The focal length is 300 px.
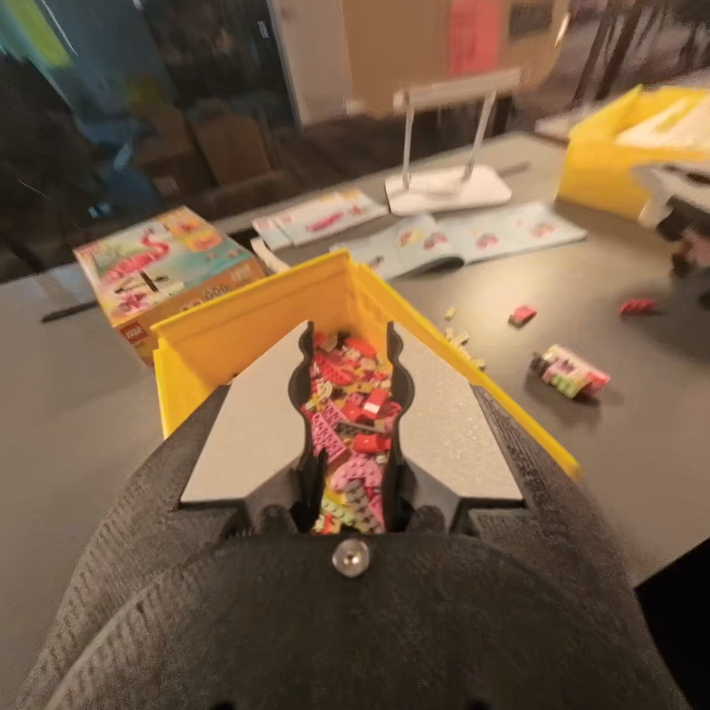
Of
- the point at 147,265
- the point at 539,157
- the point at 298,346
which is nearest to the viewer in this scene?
the point at 298,346

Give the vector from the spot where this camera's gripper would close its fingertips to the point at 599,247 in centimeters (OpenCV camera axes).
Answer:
(36.2, -14.4, 28.8)

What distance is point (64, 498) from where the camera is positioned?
291mm

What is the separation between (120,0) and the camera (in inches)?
105.22

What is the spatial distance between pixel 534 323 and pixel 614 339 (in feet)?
0.269

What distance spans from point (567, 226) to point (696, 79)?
2.863 feet

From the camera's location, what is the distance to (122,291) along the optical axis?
1.267ft

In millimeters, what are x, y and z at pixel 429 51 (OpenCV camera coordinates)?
(112, -455, 447)

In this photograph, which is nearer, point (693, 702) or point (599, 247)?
point (693, 702)

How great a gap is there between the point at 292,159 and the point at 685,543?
340.3cm

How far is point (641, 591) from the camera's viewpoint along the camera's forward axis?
0.859 ft

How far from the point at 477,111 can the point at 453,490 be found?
12.723ft

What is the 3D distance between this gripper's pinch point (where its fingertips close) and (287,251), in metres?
0.428

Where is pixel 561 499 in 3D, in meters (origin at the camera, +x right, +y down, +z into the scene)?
(0.044, 0.031, 0.063)

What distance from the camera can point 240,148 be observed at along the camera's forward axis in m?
2.404

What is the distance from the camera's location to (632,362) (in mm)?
315

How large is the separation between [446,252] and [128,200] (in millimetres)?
3315

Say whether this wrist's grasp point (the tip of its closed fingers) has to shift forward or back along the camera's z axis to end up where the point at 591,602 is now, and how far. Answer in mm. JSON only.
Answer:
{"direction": "back", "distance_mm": 104}

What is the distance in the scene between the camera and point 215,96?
10.558 ft

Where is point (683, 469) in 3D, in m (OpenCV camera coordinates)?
(0.273, 0.096, 0.248)

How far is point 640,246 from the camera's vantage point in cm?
42.9

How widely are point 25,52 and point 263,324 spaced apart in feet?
14.973

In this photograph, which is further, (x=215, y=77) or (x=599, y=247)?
(x=215, y=77)

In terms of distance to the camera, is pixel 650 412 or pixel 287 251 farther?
pixel 287 251

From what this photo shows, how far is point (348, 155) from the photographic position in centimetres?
272.3

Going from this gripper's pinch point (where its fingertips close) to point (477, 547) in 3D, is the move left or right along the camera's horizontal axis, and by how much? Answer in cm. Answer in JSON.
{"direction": "right", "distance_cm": 2.1}

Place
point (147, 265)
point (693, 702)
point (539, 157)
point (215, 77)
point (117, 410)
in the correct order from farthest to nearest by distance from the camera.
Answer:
point (215, 77), point (539, 157), point (147, 265), point (117, 410), point (693, 702)
